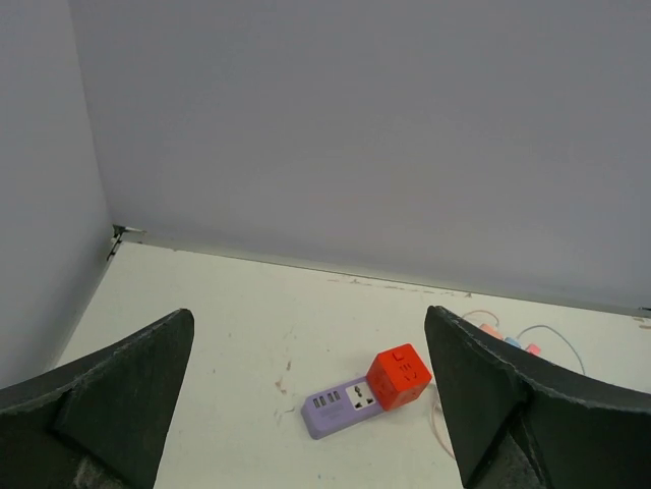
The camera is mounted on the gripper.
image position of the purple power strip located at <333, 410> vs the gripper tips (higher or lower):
lower
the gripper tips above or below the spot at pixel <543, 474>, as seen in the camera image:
above
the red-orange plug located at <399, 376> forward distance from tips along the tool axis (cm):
13.7
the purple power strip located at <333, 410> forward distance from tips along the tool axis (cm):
10.9
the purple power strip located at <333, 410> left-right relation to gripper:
right
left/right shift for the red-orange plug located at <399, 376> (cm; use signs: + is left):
-9.6
